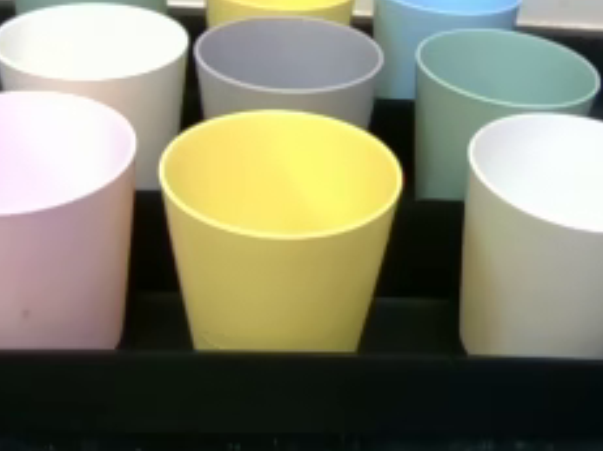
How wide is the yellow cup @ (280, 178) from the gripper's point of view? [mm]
Around 64mm.
